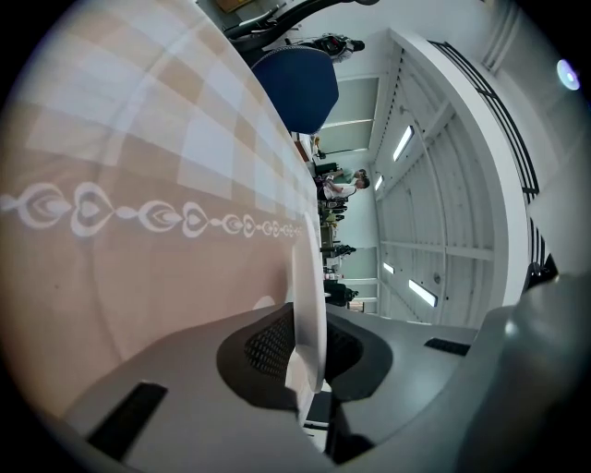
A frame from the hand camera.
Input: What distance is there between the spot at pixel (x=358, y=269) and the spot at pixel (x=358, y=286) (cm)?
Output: 71.6cm
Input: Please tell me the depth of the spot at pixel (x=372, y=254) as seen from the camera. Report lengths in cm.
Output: 481.0cm
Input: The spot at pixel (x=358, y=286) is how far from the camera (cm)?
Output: 496.4cm
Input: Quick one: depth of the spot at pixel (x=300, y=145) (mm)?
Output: 1195mm
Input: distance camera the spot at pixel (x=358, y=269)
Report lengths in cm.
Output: 496.0cm
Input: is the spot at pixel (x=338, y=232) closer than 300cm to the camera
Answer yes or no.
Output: no
